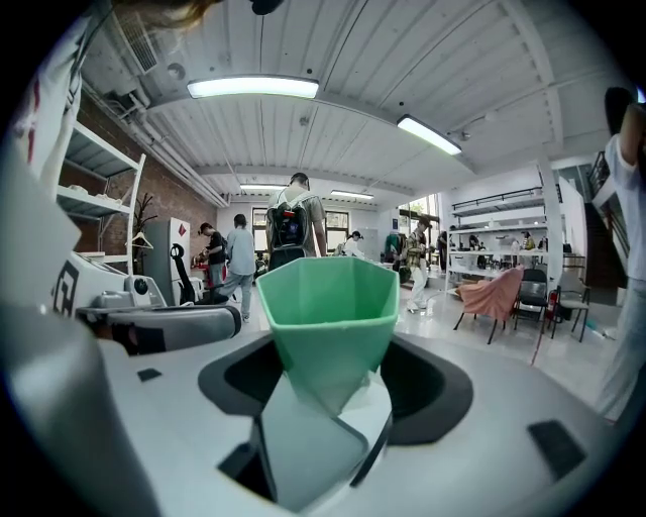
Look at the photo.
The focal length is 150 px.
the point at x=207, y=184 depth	2.7 meters.
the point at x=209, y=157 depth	2.3 meters.
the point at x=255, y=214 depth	4.7 meters.
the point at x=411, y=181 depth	3.6 meters.
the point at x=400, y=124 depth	1.4 meters.
